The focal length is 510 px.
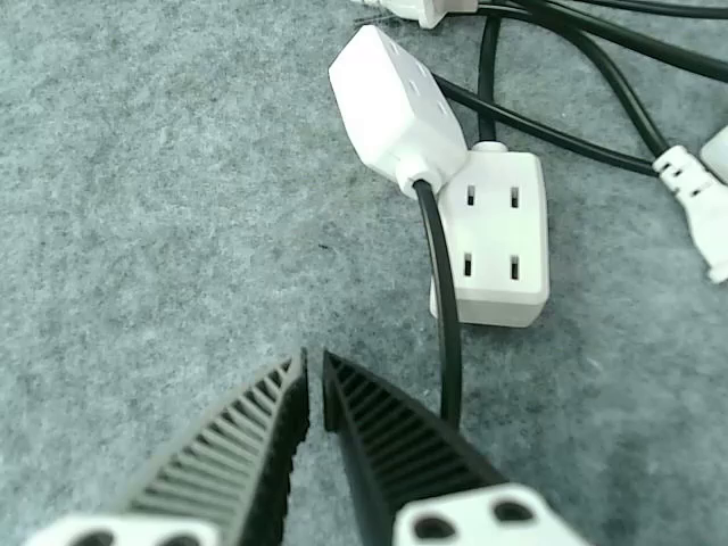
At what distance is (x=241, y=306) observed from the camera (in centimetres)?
16.2

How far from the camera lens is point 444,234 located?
0.131 metres

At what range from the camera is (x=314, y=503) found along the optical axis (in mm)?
143

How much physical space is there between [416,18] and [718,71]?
0.098 m

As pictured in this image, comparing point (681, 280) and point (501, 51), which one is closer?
point (681, 280)

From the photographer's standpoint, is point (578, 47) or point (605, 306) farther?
point (578, 47)

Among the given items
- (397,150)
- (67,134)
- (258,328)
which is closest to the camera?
(397,150)

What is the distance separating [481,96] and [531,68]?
0.021m

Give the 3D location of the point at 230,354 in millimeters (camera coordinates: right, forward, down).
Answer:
(-40, 158, 25)

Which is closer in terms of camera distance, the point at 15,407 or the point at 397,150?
the point at 397,150

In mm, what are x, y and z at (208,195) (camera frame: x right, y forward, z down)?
(-52, 174, -27)

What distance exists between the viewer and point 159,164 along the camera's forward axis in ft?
0.590

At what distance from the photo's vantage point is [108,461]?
15.3cm

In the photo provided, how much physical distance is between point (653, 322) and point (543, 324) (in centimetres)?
3.1

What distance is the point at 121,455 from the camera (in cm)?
15.3

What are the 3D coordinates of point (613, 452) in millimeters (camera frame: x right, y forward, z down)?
(68, 140, 48)

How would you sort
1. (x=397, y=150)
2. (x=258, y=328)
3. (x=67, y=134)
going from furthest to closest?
1. (x=67, y=134)
2. (x=258, y=328)
3. (x=397, y=150)

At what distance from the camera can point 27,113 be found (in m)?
0.192

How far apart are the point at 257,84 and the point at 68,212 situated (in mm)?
79

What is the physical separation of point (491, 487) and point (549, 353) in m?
0.078

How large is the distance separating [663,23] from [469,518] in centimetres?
18.2

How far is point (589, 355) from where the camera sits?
0.147 meters

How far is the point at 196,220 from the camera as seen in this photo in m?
0.172
